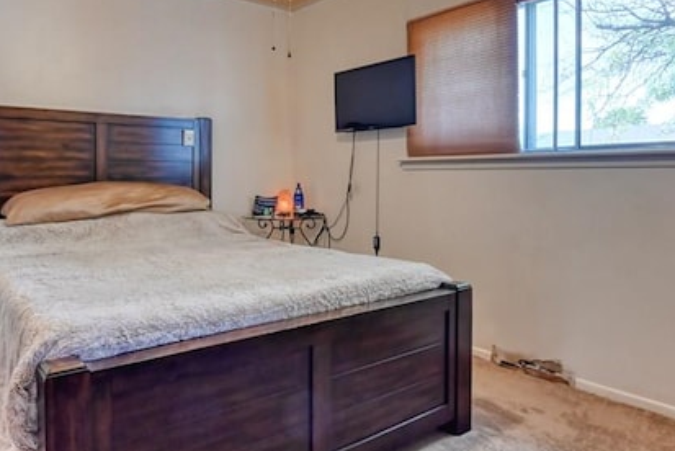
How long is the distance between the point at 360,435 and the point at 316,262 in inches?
29.1

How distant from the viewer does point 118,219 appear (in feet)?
10.1

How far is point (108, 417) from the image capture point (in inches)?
52.7

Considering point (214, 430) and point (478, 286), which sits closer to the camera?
point (214, 430)

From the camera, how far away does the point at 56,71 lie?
128 inches

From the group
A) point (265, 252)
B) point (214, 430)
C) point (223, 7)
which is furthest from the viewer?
point (223, 7)

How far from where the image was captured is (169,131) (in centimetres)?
370

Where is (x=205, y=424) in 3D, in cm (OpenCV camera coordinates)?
(-39, 58, 154)

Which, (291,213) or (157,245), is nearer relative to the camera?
(157,245)

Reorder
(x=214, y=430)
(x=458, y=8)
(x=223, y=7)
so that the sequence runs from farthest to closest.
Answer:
1. (x=223, y=7)
2. (x=458, y=8)
3. (x=214, y=430)

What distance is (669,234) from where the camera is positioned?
2.53m

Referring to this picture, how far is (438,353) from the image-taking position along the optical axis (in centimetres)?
223

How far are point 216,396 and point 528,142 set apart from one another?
227 cm

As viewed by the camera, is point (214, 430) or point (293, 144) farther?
point (293, 144)

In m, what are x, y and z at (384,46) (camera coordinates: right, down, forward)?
(0.33, -1.30, 3.73)

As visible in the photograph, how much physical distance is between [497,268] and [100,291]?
7.39 feet

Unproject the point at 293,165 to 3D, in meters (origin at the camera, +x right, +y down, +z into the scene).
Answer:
(-0.40, -0.54, 4.61)

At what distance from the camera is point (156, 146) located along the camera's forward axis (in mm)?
3641

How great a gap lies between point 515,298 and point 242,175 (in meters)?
2.30

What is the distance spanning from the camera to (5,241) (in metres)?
2.65

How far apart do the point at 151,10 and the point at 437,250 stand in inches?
105

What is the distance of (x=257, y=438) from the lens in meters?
1.66

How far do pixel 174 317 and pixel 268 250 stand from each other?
4.04 feet
